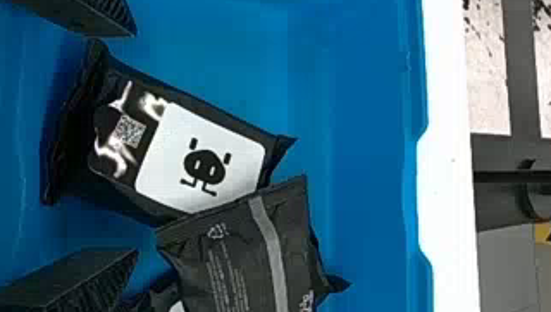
| extra camera distance the surface at x=235, y=78 compared to the pig label at pixel x=204, y=162 | 0.049 metres. |
| deeper object, the surface at x=498, y=166 vs the surface at x=390, y=35 | The surface at x=498, y=166. |
| estimated depth of the surface at x=450, y=249 | 0.376 metres. |
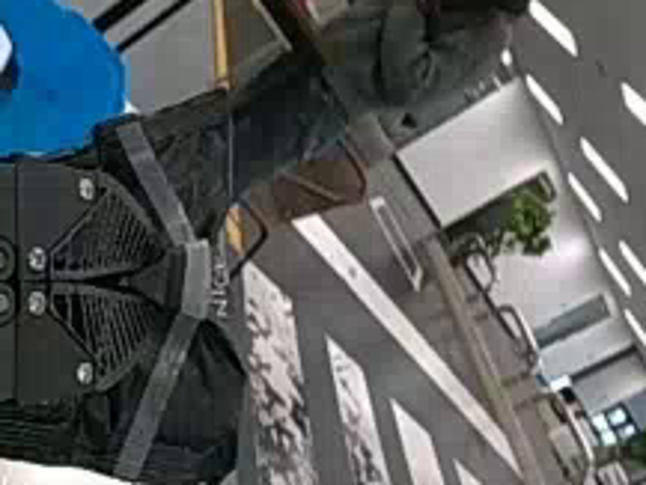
| extra camera distance the surface at x=492, y=266 compared to the surface at x=385, y=415 | 4.420 metres. |
| deeper object, the surface at x=448, y=456 vs the surface at x=260, y=391 | The surface at x=448, y=456. |
| estimated depth of the surface at x=361, y=287 | 4.747 metres. |
